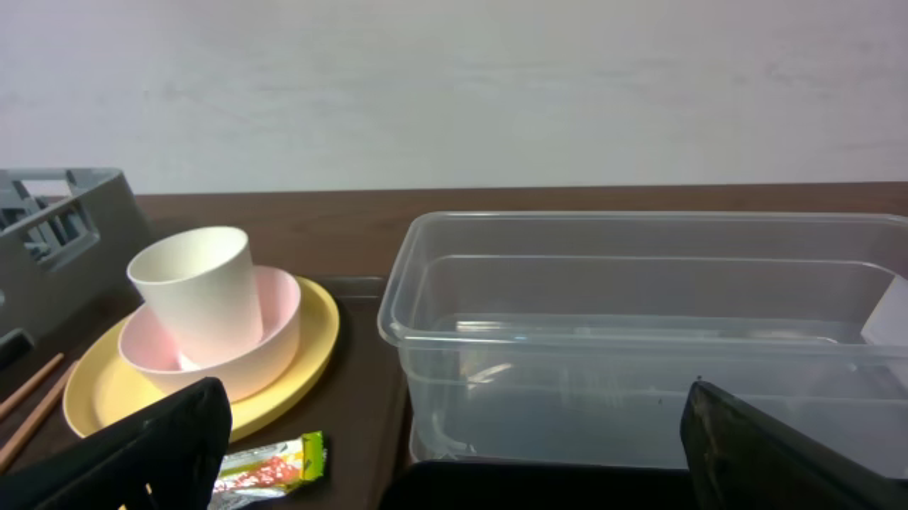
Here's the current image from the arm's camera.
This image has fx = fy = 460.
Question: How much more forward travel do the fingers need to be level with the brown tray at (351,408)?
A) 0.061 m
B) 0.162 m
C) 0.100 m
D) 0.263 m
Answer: B) 0.162 m

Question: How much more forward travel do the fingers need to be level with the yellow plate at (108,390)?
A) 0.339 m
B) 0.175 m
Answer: B) 0.175 m

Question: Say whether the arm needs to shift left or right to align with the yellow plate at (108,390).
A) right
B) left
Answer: B) left

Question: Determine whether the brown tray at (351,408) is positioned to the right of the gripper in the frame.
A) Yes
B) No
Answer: B) No

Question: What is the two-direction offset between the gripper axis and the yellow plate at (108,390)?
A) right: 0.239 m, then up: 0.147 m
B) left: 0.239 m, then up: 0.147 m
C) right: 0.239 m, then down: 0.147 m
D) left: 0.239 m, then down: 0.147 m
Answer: D) left: 0.239 m, then down: 0.147 m

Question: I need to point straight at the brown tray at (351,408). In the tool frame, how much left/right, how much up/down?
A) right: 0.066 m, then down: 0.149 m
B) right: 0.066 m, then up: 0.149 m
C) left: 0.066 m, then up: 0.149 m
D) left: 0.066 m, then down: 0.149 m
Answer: D) left: 0.066 m, then down: 0.149 m

